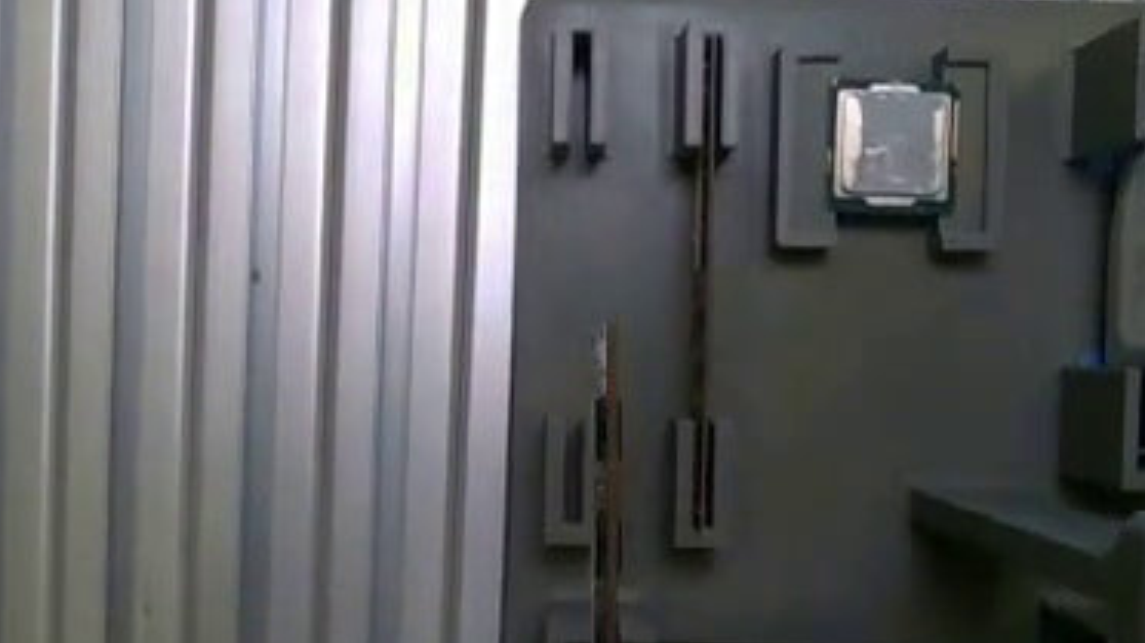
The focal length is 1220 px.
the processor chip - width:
34 millimeters
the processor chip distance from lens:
338 millimeters
